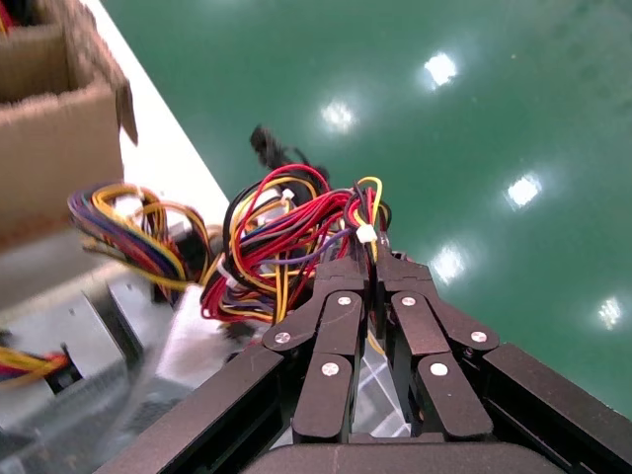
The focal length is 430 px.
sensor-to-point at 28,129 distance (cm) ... 34.6
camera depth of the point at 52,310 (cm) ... 33.1
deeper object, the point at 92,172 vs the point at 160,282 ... point at 92,172
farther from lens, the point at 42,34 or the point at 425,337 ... point at 42,34
